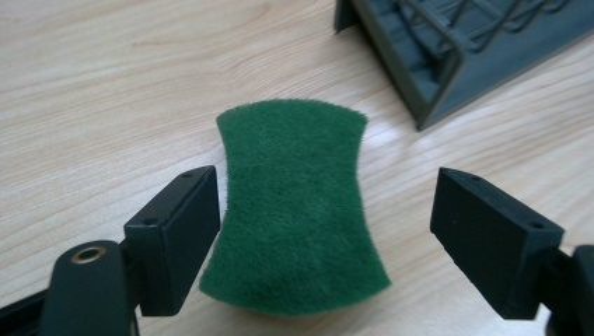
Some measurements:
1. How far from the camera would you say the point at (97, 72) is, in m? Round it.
Measured from the camera, the point at (97, 72) is 0.19 m away.
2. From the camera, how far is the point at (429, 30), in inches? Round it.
The camera is separated from the point at (429, 30) by 7 in.
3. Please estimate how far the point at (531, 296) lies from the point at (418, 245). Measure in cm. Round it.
The distance from the point at (531, 296) to the point at (418, 245) is 9 cm.
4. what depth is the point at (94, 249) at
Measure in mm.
The depth of the point at (94, 249) is 63 mm.
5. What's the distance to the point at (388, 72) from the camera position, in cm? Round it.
Seen from the camera, the point at (388, 72) lies at a depth of 20 cm.
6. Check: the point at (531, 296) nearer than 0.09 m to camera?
Yes
